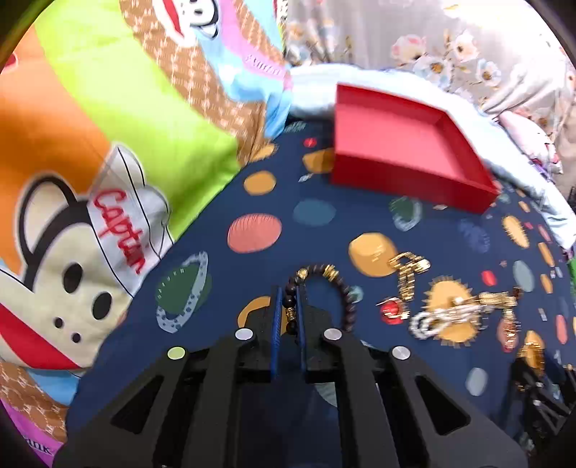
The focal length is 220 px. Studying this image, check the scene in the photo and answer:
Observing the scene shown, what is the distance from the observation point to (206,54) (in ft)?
0.906

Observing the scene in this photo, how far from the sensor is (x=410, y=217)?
0.217 meters

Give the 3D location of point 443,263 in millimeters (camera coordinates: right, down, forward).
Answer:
(151, 29, 176)

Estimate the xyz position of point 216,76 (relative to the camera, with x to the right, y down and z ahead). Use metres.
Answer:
(-0.122, -0.268, 0.291)

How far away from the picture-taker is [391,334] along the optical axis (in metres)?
0.135

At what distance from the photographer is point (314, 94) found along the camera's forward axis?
42.5 centimetres

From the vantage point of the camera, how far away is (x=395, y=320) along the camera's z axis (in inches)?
5.59

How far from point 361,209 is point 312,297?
0.114 m

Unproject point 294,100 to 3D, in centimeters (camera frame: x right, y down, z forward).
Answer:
(1.3, -27.0, 38.9)

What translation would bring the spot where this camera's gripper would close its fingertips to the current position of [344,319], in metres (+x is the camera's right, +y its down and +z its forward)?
(0.039, 0.025, 0.012)

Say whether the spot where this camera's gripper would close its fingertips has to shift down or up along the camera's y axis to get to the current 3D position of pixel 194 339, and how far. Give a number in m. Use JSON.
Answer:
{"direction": "down", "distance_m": 0.036}

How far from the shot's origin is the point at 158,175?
6.28 inches

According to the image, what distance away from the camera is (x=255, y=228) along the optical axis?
20.0 centimetres

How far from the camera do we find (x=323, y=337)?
73 mm

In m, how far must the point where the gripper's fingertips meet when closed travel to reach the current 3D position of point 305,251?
0.059

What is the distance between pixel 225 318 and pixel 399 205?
213mm

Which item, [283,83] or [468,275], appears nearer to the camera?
[468,275]

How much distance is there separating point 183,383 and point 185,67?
1.156 feet

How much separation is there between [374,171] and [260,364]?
22.0cm

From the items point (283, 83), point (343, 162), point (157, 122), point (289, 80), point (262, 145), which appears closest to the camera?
point (157, 122)

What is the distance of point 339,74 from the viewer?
72.2cm

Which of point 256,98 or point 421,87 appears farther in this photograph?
point 421,87

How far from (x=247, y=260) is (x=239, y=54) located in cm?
49.0

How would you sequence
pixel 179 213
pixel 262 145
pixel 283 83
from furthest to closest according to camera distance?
pixel 283 83 > pixel 262 145 > pixel 179 213

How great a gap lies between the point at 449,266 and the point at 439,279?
0.024 meters

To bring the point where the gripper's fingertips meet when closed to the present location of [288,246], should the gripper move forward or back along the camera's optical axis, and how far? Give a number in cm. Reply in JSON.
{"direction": "forward", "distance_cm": 5.7}

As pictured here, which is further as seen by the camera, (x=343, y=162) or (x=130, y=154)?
(x=343, y=162)
